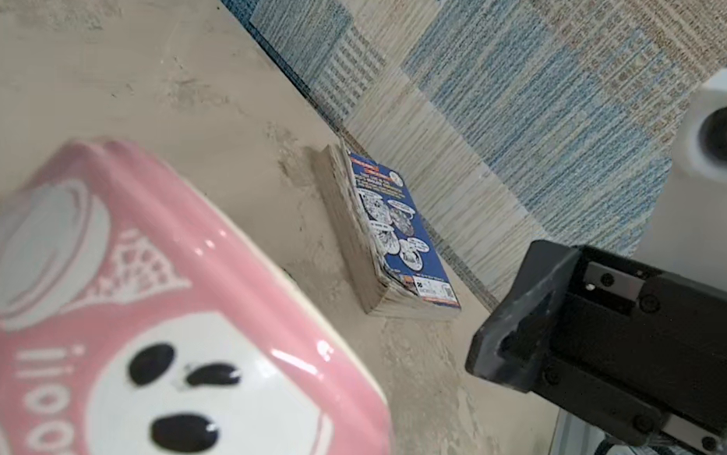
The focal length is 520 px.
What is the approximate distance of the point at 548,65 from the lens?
62.6cm

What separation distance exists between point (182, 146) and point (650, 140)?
49.0cm

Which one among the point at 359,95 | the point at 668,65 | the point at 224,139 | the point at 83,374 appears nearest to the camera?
the point at 83,374

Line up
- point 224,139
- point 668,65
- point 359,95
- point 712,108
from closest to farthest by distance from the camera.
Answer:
point 712,108, point 224,139, point 668,65, point 359,95

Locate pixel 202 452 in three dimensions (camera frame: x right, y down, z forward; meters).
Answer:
(-0.022, 0.029, 0.068)

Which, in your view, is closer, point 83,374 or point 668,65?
point 83,374

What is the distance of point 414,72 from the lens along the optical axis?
69.7 centimetres

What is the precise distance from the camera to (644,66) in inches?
23.05

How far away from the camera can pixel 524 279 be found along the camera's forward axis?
20.3cm

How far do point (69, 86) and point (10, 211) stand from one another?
410mm

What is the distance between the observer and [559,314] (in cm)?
21.6

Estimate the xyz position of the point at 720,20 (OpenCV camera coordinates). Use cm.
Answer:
(33.8, -18.0, 55.0)

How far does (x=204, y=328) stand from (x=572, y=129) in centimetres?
63.0

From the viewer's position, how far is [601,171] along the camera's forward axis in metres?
0.636

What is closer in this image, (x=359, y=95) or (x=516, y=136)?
(x=516, y=136)

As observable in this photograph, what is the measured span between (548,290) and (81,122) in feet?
1.237

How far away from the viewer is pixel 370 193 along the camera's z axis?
57.4 cm

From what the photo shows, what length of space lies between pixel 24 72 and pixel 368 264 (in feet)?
1.058

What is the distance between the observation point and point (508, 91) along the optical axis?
652mm

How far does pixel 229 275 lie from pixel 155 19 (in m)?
0.556

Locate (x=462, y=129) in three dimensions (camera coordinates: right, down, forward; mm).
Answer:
(121, -112, 689)

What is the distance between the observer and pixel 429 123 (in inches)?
27.77
